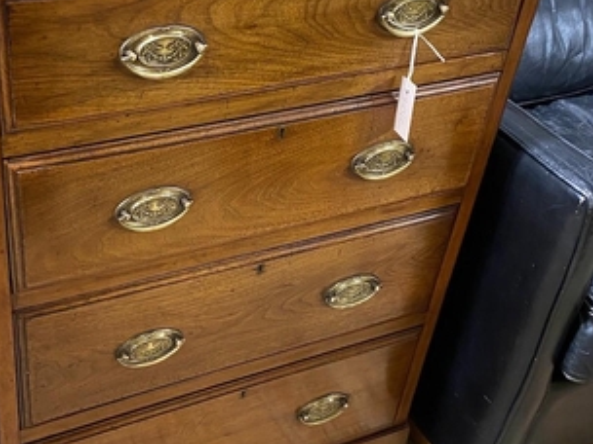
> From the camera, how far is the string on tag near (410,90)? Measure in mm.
1525 mm
